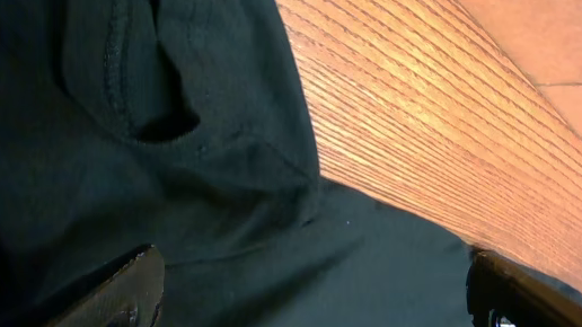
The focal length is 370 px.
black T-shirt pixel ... (x=93, y=158)
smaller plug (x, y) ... Smaller plug not found.
